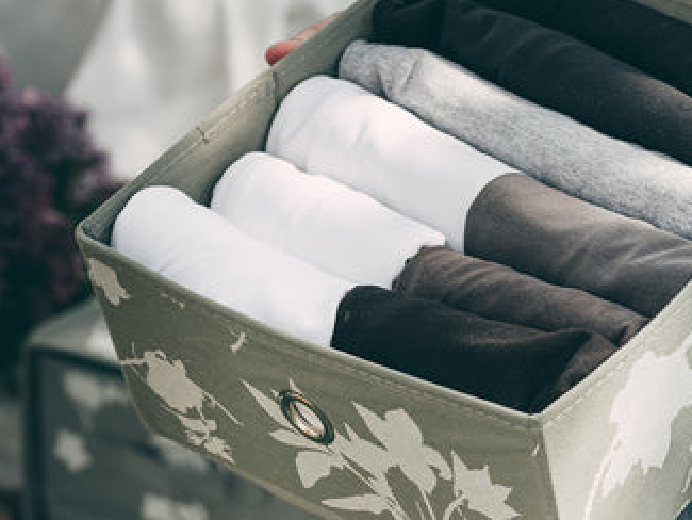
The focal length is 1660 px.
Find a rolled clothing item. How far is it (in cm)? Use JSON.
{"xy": [350, 305], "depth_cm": 86.4}
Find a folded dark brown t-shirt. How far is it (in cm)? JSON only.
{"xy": [586, 84], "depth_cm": 93.9}
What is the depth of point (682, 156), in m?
0.918
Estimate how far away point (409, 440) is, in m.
0.833
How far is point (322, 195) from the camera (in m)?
0.934
